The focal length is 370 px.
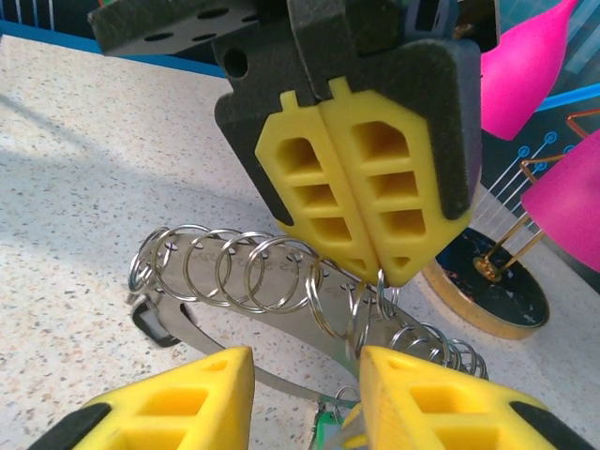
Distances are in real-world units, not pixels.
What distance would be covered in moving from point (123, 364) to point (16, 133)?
0.828 ft

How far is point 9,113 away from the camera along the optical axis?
1.138 ft

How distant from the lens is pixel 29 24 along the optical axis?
20.50 inches

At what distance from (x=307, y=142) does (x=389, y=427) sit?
2.40 inches

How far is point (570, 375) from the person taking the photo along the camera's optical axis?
0.36 m

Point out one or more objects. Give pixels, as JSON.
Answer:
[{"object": "keyring", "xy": [235, 267]}]

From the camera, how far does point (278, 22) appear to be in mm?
68

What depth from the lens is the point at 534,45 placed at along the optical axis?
0.33 metres

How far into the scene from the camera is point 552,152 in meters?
0.56

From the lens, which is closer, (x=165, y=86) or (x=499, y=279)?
(x=499, y=279)

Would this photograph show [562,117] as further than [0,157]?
Yes

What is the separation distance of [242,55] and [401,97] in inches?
1.37

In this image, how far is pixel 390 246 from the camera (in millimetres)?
93

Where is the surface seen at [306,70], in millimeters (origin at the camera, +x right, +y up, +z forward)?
(1, 29, 66)

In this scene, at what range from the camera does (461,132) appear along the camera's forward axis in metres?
0.07

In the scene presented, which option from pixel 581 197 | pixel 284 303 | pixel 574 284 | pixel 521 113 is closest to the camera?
pixel 284 303

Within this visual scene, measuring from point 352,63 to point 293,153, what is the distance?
28 millimetres

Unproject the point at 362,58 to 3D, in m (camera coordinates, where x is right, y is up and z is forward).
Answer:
(0.010, 0.028, 0.061)
